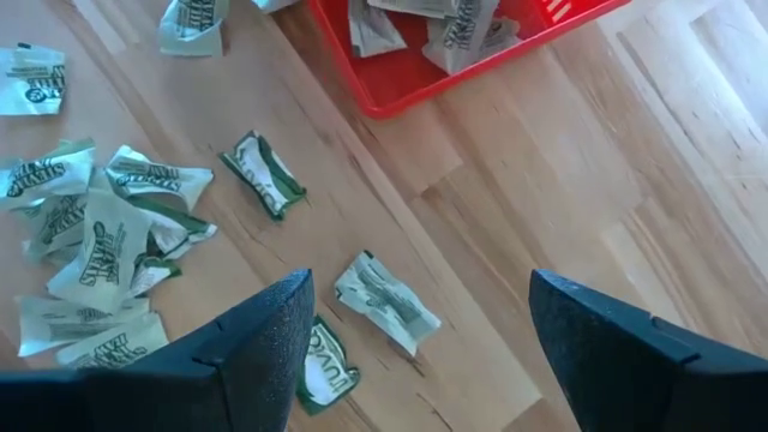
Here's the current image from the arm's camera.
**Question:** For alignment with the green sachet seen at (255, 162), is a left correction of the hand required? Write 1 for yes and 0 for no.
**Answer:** 1

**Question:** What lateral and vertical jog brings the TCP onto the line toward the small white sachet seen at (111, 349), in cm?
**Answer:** left by 16.0 cm, down by 8.3 cm

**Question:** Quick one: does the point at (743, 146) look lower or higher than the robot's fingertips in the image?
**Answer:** higher

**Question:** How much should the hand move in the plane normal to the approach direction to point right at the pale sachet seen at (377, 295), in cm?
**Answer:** left by 1.8 cm, down by 6.6 cm

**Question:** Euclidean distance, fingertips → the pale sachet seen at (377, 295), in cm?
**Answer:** 12.1 cm

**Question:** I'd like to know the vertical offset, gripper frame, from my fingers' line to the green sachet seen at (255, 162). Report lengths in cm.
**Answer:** up by 0.8 cm

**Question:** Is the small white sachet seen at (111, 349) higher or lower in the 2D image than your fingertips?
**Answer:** lower

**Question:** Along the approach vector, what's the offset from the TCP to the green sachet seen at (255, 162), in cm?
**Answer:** 11.9 cm

